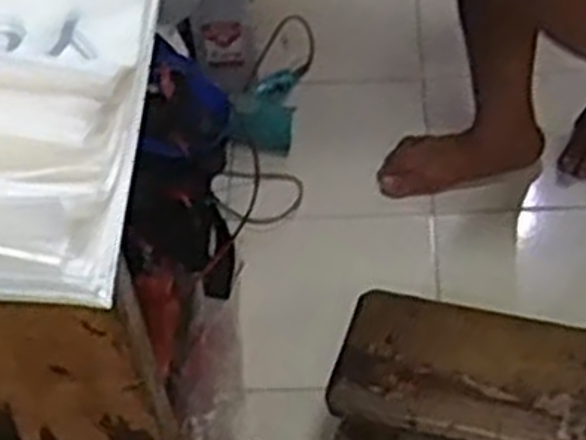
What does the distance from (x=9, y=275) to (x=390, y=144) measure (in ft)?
4.260

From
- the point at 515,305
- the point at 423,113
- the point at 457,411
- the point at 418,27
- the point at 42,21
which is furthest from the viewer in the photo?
the point at 418,27

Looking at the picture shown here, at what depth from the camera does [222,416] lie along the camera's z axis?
1.251m

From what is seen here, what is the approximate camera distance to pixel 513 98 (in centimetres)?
152.4

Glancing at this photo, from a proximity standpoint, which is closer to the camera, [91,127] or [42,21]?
[91,127]

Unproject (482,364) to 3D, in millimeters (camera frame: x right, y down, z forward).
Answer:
(224, 172, 1230)

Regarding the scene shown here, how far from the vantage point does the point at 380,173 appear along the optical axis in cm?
159.2

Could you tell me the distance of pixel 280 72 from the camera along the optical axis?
1.764 m

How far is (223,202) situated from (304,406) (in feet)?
1.405

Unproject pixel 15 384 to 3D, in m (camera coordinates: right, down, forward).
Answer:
(-0.233, 0.138, 0.875)

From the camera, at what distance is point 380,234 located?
150.8 cm

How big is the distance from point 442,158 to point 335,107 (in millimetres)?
240

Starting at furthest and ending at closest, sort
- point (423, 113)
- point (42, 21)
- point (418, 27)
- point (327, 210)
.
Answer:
1. point (418, 27)
2. point (423, 113)
3. point (327, 210)
4. point (42, 21)

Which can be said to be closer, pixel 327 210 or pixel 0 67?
pixel 0 67

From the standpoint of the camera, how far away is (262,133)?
1.633 m

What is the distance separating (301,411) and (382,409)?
0.435ft

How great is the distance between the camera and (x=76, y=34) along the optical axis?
531 millimetres

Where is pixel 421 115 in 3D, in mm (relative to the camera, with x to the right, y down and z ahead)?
(209, -170, 1719)

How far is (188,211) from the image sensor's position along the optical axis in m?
1.133

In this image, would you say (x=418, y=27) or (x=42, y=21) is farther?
(x=418, y=27)

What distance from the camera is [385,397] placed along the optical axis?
3.842 feet

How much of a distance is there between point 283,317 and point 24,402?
0.654 m

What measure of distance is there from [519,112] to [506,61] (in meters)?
0.103
